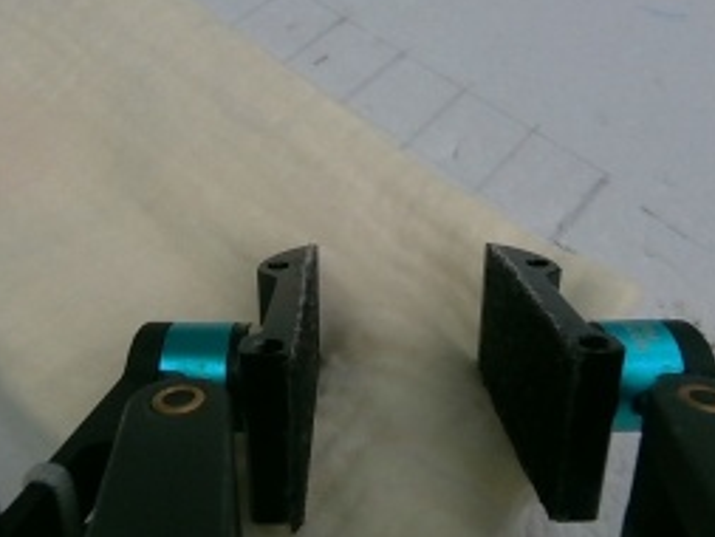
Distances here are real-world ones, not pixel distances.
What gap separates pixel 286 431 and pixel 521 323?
3.5cm

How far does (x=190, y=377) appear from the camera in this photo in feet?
0.228

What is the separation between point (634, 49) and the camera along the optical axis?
0.540ft

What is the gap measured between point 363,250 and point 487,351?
0.029 meters

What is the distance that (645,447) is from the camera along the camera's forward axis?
0.069 m

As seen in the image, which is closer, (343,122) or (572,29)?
(343,122)

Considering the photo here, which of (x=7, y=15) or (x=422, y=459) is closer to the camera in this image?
(x=422, y=459)

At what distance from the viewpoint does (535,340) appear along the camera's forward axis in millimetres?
79

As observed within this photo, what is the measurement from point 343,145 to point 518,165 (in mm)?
42

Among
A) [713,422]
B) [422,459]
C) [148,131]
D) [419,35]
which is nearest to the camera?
[713,422]

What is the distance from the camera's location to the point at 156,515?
0.050 m

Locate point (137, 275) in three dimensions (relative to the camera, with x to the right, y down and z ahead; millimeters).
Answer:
(-43, 1, 118)

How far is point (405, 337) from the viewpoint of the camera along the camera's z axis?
101mm

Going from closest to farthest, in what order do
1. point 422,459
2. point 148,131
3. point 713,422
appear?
point 713,422 → point 422,459 → point 148,131

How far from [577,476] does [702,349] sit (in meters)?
0.023

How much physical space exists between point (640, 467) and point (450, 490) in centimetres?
3.9

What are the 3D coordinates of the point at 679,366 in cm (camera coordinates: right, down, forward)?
(3.9, 1.2, 7.6)

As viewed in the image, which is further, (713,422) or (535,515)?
(535,515)

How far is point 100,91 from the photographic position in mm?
141

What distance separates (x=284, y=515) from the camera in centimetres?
7.4

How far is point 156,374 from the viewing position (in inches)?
2.91

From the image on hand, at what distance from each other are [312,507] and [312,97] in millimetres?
92

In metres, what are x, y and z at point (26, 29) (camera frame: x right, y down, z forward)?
(-0.083, -0.060, 0.152)
